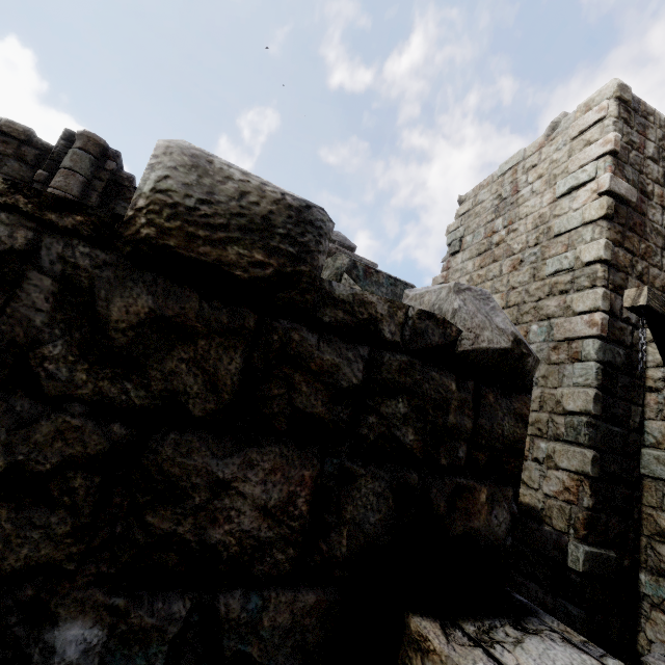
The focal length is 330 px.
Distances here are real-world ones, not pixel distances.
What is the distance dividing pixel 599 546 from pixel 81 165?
13.0 metres

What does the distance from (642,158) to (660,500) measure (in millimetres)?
5811

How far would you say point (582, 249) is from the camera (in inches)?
223

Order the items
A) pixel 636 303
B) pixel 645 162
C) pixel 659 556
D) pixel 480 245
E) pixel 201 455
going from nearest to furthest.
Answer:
pixel 201 455 → pixel 636 303 → pixel 659 556 → pixel 645 162 → pixel 480 245

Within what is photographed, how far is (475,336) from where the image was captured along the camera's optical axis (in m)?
1.66

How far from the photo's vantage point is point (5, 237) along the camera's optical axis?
924 mm

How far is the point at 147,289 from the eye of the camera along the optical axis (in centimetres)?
107

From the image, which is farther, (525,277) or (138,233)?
(525,277)

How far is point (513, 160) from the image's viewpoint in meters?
8.15

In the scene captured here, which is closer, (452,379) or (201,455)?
(201,455)

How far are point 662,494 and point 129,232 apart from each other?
694 centimetres

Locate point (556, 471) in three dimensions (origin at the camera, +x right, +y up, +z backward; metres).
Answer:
(3.40, -2.10, -5.04)

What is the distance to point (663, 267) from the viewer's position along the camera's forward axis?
229 inches

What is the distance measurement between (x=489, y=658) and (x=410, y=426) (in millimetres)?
781

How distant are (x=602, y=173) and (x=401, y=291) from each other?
5466 millimetres

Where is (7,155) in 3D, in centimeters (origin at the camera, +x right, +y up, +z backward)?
(-811, 442, -830)

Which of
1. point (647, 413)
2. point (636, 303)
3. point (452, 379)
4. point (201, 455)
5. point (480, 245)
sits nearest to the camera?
point (201, 455)

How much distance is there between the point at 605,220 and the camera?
5.53 metres

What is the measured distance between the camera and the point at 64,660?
35.6 inches

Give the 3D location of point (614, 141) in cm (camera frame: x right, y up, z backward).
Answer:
(488, 330, -575)

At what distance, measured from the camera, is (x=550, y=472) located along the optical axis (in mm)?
5129

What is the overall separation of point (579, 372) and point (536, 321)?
52.5 inches

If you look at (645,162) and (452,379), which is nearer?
(452,379)
